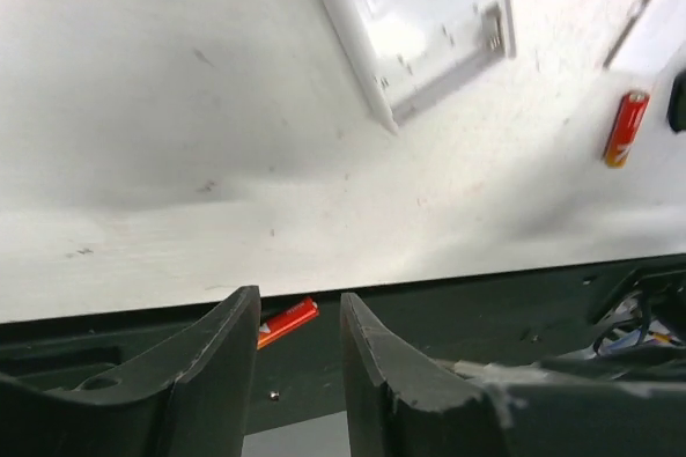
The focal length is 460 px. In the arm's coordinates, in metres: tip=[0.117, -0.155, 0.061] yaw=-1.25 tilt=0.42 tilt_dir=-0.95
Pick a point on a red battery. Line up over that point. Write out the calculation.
Red battery: pixel (635, 101)
Going straight down, the gripper lands at: (252, 208)
Error right in the picture: about 0.191 m
Error up in the picture: about 0.017 m
Picture right, in the arm's axes = (cos(yaw), sin(yaw)) = (cos(-1.25), sin(-1.25)) = (0.315, -0.949)
Picture up, in the arm's axes = (-sin(yaw), cos(yaw)) = (0.949, 0.315)
Move = error right * picture right + error up * picture up = 0.191 * (0.315, -0.949) + 0.017 * (0.949, 0.315) = (0.076, -0.176) m
New position = tip + move = (0.117, -0.155) + (0.076, -0.176) = (0.193, -0.331) m
Length of the move = sqrt(0.076^2 + (-0.176)^2) = 0.192 m
Lined up already (within 0.02 m)? 0.192 >= 0.02, so no
